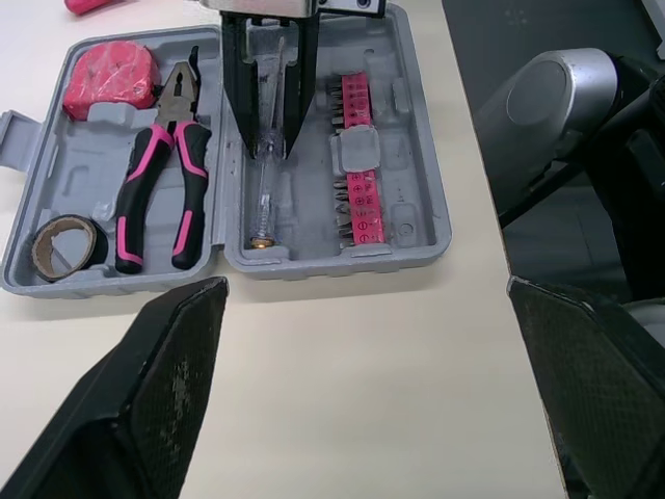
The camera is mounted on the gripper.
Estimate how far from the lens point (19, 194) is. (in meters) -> 0.270 meters
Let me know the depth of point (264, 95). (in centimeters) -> 26.4 centimeters
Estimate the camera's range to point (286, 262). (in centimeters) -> 20.8 centimeters
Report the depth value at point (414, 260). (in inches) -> 8.2 inches
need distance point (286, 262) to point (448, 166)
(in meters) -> 0.117 meters
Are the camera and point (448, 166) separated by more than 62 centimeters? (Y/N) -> N
